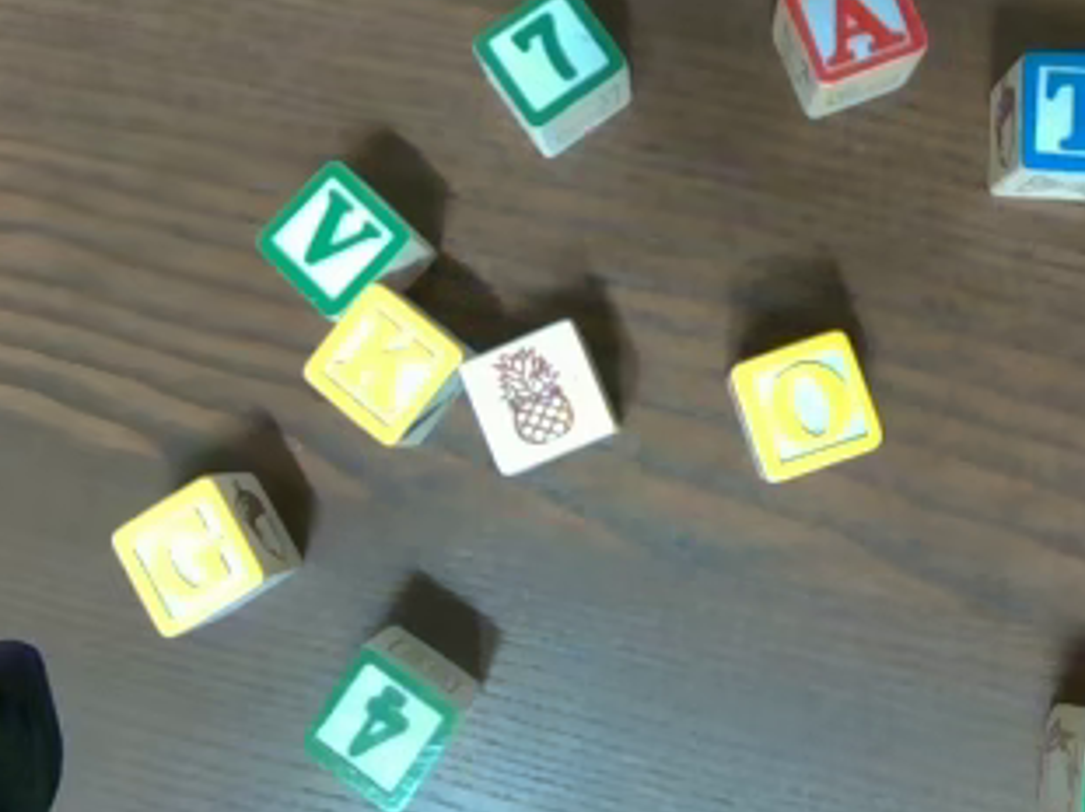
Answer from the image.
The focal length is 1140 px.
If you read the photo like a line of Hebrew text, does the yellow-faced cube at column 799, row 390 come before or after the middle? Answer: Before
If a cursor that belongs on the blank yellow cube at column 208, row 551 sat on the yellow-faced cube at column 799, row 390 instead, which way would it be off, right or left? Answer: Right
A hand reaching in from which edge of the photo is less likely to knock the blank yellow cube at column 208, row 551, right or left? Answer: Right
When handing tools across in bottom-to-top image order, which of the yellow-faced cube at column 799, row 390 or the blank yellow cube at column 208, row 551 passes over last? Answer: The yellow-faced cube
